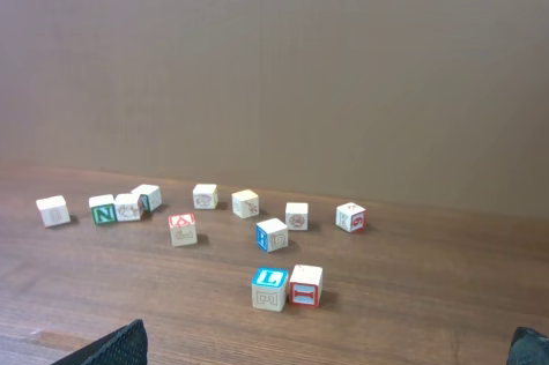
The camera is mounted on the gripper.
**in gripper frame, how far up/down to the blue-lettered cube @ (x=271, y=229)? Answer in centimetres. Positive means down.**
14.9

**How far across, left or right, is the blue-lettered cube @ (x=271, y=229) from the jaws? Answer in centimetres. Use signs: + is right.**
-7.3

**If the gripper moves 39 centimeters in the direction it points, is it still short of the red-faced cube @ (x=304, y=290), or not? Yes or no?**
No

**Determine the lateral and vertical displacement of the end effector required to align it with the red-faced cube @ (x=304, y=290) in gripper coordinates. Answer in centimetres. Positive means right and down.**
[-2.5, 16.3]

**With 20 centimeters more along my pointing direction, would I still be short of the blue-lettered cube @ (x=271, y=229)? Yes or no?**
Yes

